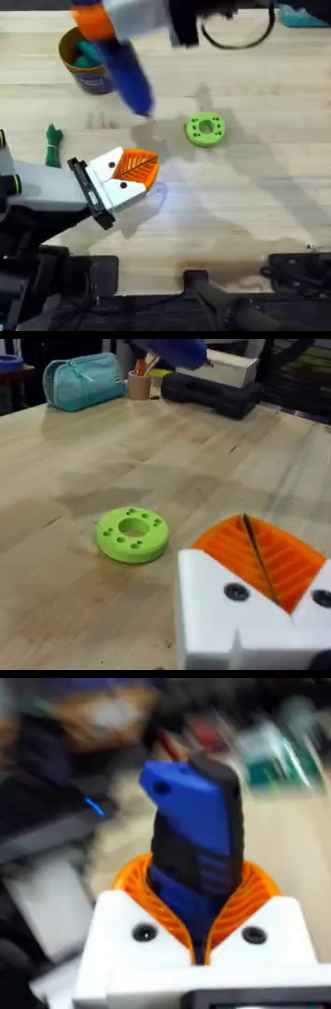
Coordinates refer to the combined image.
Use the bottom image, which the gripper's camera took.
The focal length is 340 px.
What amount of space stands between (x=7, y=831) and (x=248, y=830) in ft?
2.13

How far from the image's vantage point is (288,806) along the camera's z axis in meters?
0.67

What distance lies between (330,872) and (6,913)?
0.48m

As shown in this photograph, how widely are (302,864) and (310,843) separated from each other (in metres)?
0.05

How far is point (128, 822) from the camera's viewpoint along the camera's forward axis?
2.531ft

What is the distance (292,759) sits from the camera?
768 mm

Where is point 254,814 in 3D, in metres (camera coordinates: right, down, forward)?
(0.182, -0.060, 0.678)

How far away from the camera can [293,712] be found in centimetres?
96.3

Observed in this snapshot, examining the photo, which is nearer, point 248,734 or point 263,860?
point 263,860

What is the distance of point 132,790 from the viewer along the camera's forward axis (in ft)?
2.80

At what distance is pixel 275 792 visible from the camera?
707mm

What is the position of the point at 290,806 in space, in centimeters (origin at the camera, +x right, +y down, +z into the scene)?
(25.3, -7.6, 66.6)

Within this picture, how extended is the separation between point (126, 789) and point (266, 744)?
380mm

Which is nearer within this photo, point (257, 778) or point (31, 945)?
point (31, 945)

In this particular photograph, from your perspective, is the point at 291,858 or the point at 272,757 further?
the point at 272,757

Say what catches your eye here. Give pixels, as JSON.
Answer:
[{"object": "blue screwdriver", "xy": [197, 834]}]

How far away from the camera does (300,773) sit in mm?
724

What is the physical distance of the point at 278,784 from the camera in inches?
28.49
